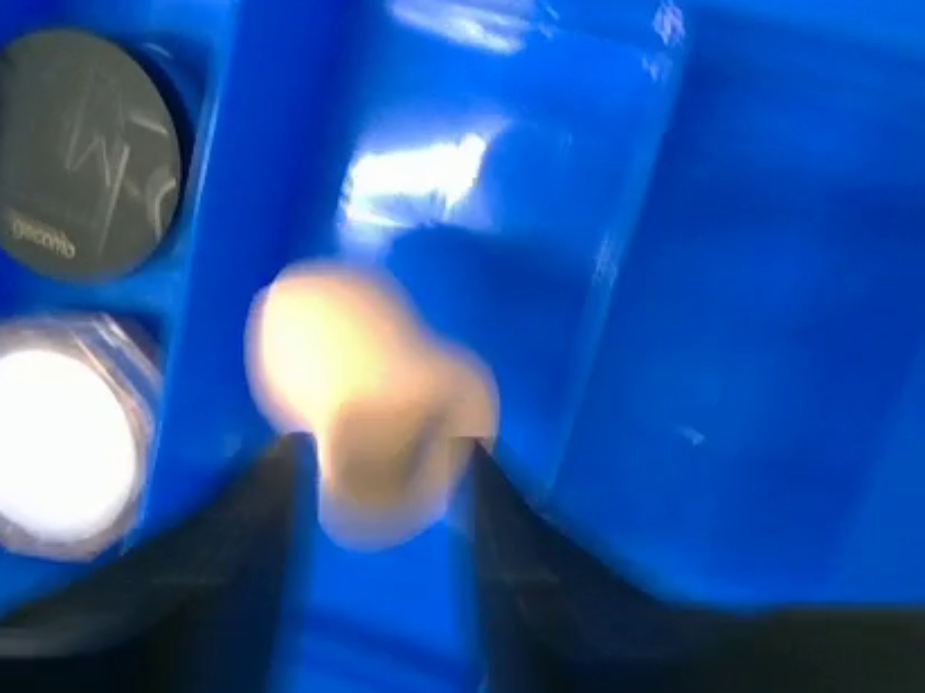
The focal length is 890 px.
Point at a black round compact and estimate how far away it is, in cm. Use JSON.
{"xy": [70, 156], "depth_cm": 21.3}
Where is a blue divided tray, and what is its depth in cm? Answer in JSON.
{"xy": [757, 212], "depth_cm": 21.1}
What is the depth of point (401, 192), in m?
0.227
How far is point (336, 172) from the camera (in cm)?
22.9
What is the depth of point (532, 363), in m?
0.229
